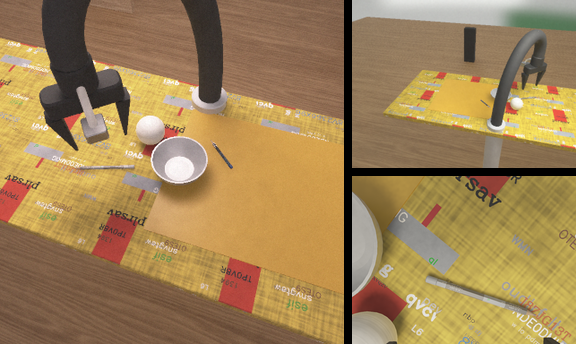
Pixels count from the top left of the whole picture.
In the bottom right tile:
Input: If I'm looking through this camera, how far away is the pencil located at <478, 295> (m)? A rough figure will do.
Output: 0.19
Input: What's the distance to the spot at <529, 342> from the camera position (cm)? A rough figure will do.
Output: 20
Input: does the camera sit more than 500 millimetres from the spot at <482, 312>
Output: Nope.
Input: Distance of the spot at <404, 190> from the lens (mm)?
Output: 185
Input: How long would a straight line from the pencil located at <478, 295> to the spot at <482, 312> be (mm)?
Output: 24
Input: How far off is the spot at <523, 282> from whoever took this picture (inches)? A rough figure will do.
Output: 7
